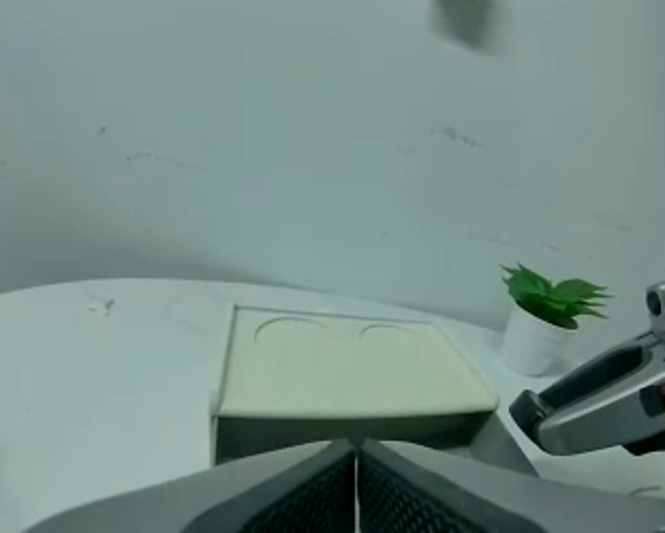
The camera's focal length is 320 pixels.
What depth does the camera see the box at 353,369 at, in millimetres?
roughly 274 millimetres
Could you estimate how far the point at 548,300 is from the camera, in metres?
roughly 0.407 metres
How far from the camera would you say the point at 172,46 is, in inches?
roughly 16.4 inches
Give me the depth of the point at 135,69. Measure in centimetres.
roughly 42.5 centimetres
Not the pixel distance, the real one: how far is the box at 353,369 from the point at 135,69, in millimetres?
roughly 539 millimetres
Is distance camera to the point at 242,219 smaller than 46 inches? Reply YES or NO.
YES
